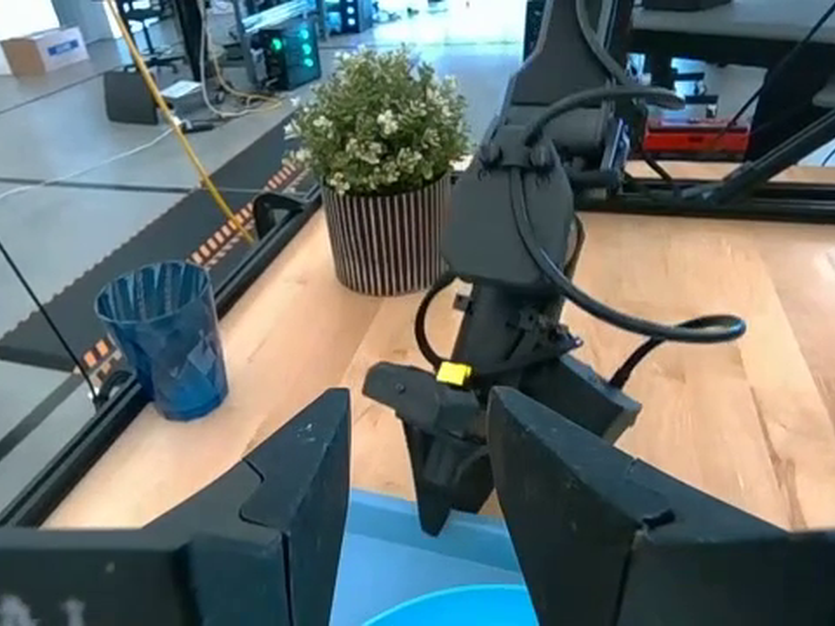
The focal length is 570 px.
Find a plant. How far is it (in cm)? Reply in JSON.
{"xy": [378, 127], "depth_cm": 50.8}
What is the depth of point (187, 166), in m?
3.241
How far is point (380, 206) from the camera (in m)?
0.539
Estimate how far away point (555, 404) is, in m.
0.308
